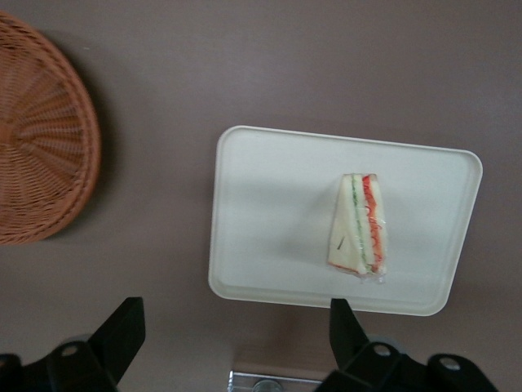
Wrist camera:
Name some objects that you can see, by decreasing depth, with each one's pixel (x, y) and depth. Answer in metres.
- white rectangular tray: [275, 190], 0.460 m
- brown wicker basket: [50, 143], 0.431 m
- clear plastic object: [358, 238], 0.401 m

